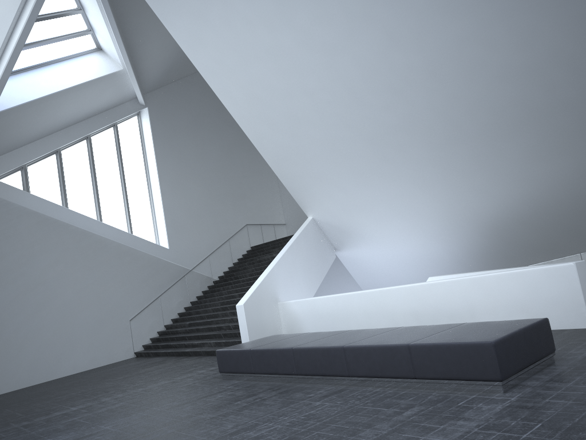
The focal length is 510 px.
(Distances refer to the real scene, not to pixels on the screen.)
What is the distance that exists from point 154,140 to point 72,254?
620cm

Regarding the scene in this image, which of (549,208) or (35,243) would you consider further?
(35,243)

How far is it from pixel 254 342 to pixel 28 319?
28.3 feet

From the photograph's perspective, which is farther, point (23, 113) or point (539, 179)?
point (23, 113)

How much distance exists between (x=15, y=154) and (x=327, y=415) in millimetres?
13832

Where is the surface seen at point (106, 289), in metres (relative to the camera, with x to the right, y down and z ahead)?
(-6.35, 2.36, 17.23)

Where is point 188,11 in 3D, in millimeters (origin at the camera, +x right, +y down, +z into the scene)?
(-2392, -4765, 11625)

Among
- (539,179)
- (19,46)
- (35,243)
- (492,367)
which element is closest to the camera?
(492,367)

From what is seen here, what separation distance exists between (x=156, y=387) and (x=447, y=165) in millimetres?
8040

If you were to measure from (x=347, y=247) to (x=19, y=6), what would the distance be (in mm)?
12563

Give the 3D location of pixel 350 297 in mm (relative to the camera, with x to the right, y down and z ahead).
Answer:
(1388, 1857, 12243)

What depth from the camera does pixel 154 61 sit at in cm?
1917

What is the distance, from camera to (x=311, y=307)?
1332 centimetres

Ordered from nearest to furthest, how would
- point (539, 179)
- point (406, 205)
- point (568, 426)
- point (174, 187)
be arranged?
point (568, 426) < point (539, 179) < point (406, 205) < point (174, 187)

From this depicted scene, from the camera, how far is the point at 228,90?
13.7m

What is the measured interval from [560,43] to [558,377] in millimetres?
5132

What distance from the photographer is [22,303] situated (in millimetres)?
14807

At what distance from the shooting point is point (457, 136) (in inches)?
427

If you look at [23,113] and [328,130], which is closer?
[328,130]

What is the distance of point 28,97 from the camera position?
1445cm

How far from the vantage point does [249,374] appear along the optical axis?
29.6ft

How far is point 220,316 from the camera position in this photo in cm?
1678

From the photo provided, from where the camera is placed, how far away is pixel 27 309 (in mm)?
14879
